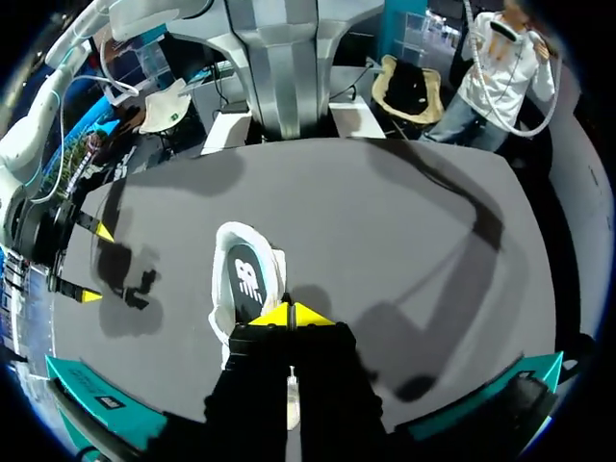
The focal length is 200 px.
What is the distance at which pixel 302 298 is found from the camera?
297mm

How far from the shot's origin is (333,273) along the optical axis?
0.312m

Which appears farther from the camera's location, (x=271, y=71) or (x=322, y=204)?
(x=271, y=71)

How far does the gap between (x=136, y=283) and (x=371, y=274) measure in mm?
462

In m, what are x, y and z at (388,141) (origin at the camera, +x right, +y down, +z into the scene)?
(0.220, -0.226, 0.446)

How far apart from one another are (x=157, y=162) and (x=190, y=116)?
0.625 metres

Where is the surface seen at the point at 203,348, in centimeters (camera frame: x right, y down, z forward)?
(-15.8, 19.2, 26.3)

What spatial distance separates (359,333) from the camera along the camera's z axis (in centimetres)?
26.7

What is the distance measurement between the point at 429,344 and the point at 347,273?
190 mm

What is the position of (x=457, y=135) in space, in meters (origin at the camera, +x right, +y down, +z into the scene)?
(0.847, -0.515, 0.768)

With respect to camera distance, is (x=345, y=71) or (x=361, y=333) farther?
(x=345, y=71)

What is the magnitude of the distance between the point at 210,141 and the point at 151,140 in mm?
1978

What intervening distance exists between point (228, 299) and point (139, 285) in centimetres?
25.3

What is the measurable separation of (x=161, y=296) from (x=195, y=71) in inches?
63.06

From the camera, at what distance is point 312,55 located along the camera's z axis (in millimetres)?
495

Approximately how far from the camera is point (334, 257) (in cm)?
32.4

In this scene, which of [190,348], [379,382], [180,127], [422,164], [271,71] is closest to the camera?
[379,382]

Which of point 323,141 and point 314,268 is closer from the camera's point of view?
point 314,268

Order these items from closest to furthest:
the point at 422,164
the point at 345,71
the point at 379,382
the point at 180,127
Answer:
1. the point at 379,382
2. the point at 422,164
3. the point at 345,71
4. the point at 180,127

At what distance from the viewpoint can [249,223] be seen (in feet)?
1.189

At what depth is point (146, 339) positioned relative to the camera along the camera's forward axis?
26.4cm

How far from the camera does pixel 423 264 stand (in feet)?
1.000

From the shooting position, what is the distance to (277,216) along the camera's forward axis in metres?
0.366
